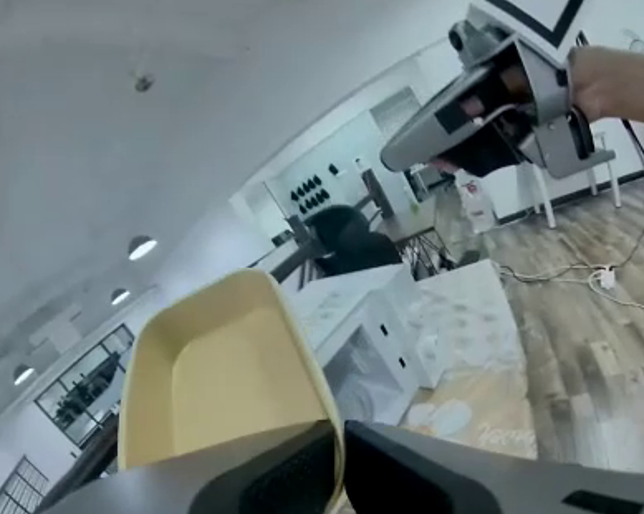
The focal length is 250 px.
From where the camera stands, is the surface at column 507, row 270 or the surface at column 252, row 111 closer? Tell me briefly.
Closer: the surface at column 507, row 270
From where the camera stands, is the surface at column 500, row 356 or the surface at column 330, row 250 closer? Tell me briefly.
Closer: the surface at column 500, row 356
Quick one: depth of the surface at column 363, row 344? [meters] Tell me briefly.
I'd estimate 0.423 metres.
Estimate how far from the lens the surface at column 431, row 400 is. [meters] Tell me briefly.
Looks like 0.418 metres.
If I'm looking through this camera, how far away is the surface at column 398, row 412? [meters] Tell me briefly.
Roughly 0.417 metres.
